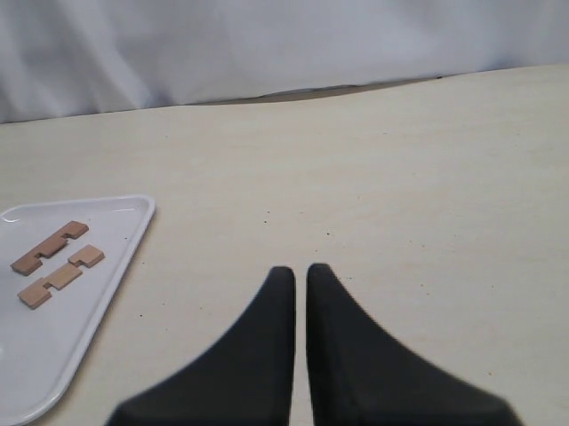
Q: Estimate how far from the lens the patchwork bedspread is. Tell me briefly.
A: I can't spot any patchwork bedspread.
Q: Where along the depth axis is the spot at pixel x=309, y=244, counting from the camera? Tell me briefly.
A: 0.390 m from the camera.
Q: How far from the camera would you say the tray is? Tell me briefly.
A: It's roughly 0.396 m from the lens.
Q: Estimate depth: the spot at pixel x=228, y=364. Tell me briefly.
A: I'd estimate 0.068 m.
